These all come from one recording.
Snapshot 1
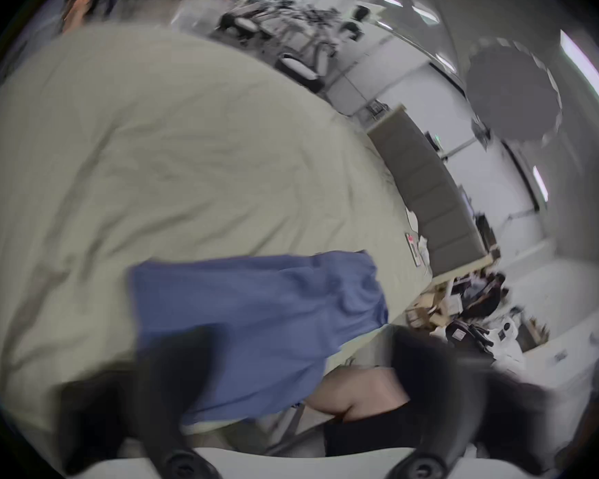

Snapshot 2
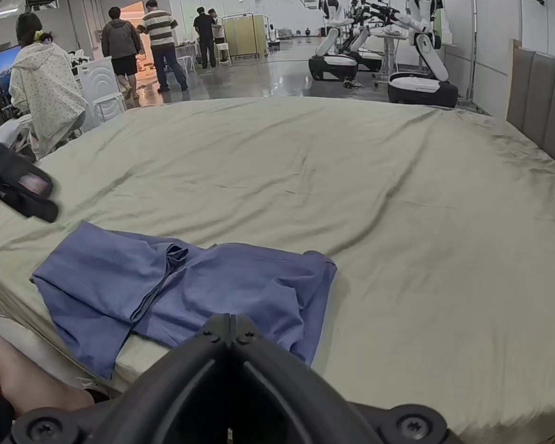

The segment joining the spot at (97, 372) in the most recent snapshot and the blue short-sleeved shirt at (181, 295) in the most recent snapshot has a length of 14.6 cm.
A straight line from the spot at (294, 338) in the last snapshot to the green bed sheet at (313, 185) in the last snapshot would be 33.2 cm long.
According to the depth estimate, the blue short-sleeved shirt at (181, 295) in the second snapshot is 29.3 cm from the camera.
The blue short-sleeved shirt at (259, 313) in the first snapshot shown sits 20.8 cm from the camera.
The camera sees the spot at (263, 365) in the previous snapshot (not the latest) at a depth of 18.3 cm.
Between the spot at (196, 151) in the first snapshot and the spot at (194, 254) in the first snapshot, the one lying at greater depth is the spot at (196, 151) in the first snapshot.
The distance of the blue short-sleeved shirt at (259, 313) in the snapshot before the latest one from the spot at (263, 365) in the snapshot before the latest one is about 6.0 cm.
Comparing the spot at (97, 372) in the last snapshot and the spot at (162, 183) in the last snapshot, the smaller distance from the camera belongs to the spot at (97, 372) in the last snapshot.
